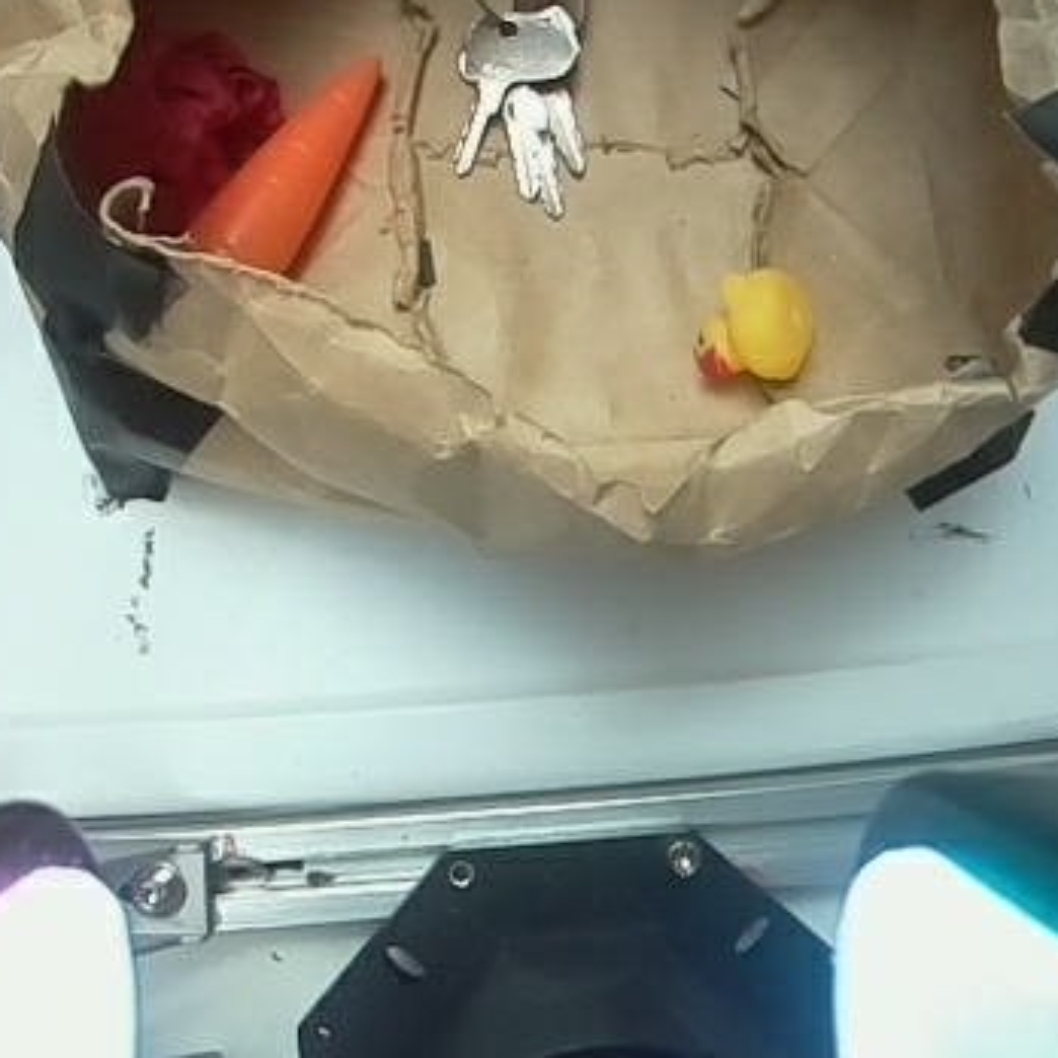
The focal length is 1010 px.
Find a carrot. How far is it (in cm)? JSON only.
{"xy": [293, 171], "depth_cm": 28.7}
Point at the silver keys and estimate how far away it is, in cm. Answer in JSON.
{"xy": [524, 71], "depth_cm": 30.3}
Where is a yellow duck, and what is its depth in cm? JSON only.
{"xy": [755, 326], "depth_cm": 28.0}
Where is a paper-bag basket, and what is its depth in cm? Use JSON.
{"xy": [530, 451], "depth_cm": 18.0}
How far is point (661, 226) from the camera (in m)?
0.31
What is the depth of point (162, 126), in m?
0.26
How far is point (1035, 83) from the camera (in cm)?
19.4
